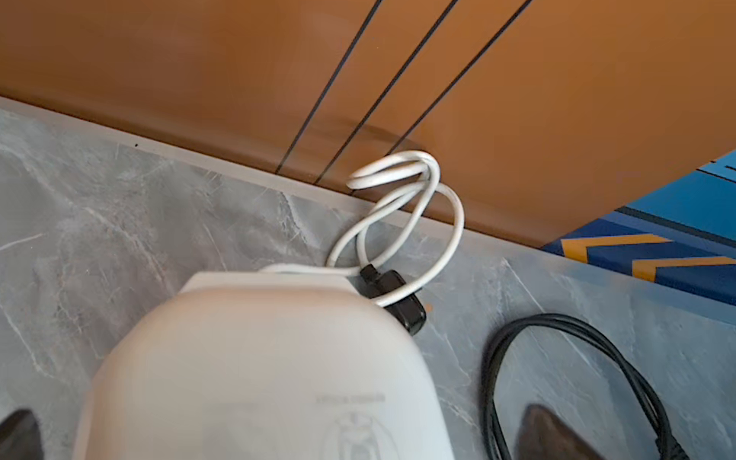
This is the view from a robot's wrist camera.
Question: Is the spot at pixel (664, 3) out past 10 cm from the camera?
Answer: Yes.

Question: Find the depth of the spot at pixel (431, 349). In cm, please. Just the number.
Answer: 43.8

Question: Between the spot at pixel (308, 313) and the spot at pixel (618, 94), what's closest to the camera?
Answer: spot at pixel (308, 313)

